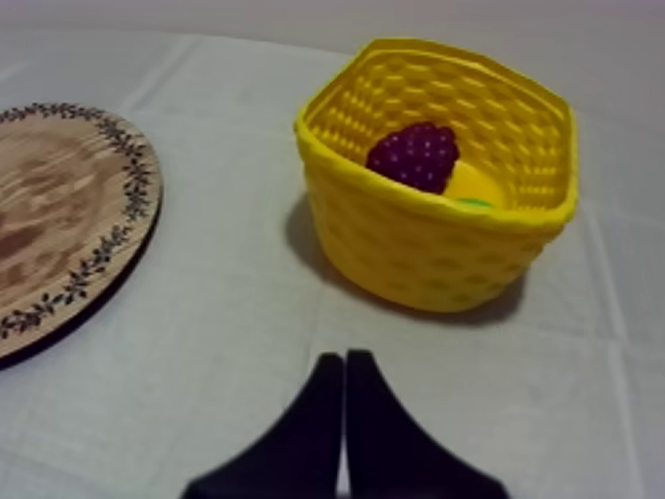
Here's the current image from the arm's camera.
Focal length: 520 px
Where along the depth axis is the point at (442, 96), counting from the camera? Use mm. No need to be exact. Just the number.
441
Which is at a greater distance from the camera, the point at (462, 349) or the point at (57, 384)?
point at (462, 349)
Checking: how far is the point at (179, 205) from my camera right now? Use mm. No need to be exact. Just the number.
385
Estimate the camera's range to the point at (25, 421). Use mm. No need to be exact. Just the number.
247
